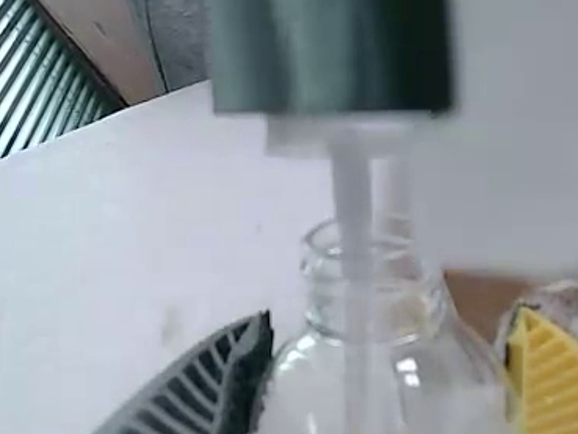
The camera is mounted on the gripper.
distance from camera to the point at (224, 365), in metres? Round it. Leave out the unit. 0.11
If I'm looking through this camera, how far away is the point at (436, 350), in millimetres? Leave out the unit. 107
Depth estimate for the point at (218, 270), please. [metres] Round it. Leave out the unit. 0.33
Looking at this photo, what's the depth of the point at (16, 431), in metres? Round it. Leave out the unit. 0.31
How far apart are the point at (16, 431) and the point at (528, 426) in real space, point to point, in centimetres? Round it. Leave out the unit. 27
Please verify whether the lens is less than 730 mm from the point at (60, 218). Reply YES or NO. YES
